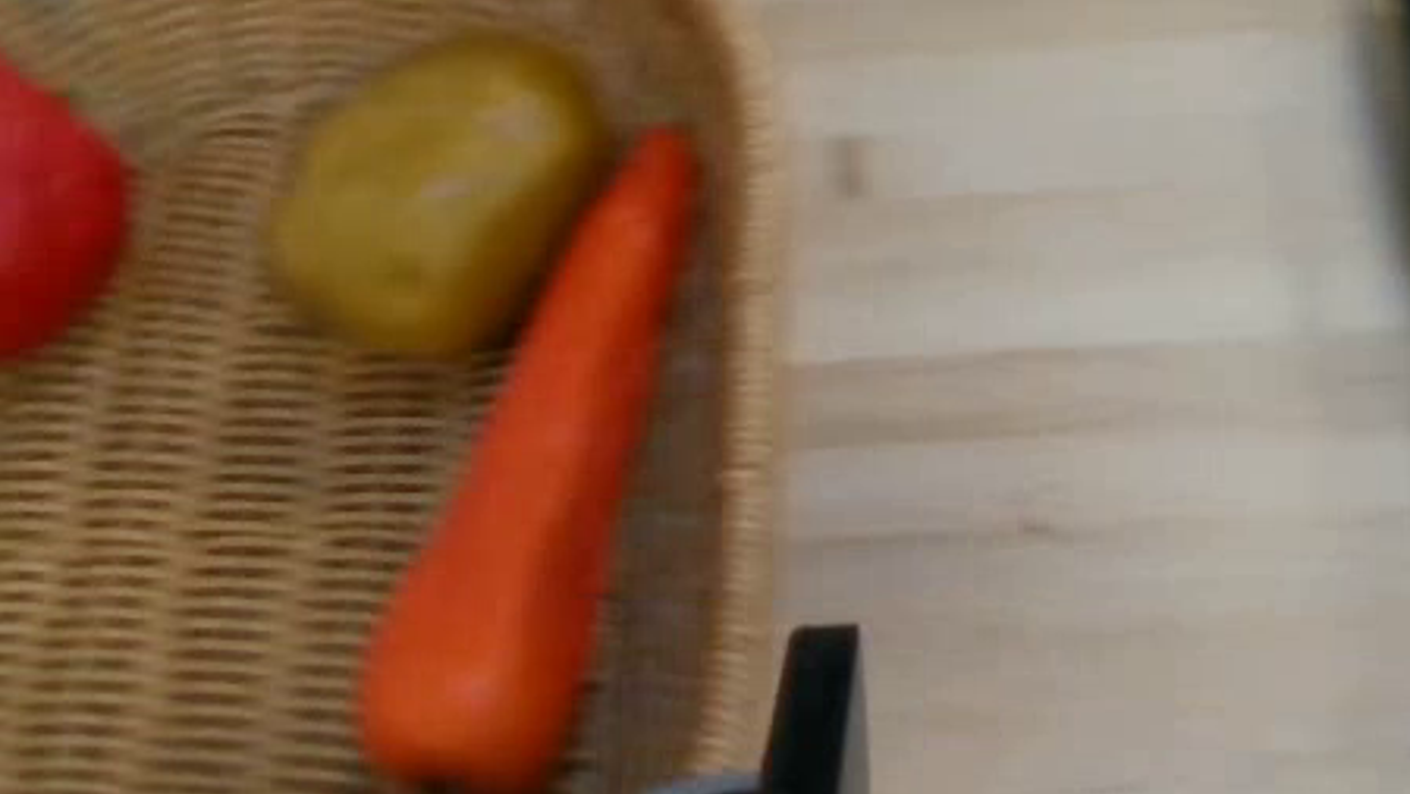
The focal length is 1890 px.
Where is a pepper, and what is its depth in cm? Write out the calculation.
Position in the image: (20, 183)
Edges: (23, 76), (23, 353)
Size in the image = 353 − 76 = 277 px
True size ≈ 6.4 cm
Depth = focal length × true size ÷ size in the image = 1890 × 6.4 ÷ 277 = 43.7 cm
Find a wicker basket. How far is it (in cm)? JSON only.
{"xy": [174, 513], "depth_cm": 44.7}
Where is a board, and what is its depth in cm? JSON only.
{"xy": [1157, 503], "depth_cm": 44.5}
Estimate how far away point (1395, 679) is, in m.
0.419
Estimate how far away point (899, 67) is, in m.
0.516
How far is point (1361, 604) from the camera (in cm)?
42.9
